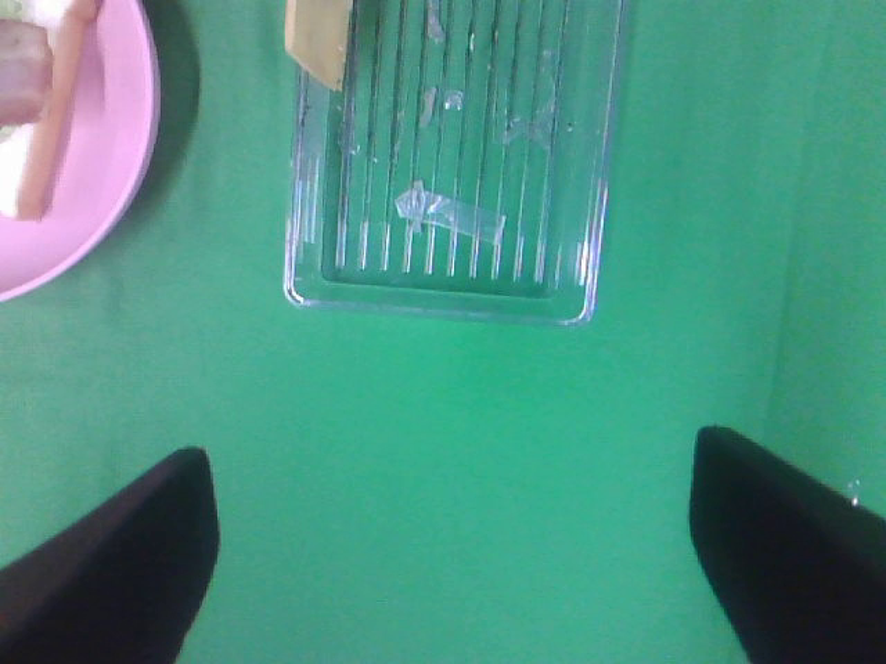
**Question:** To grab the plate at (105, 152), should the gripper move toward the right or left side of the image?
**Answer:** left

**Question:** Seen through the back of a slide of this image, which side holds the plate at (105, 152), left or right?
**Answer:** right

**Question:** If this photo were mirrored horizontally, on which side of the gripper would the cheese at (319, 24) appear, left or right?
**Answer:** right

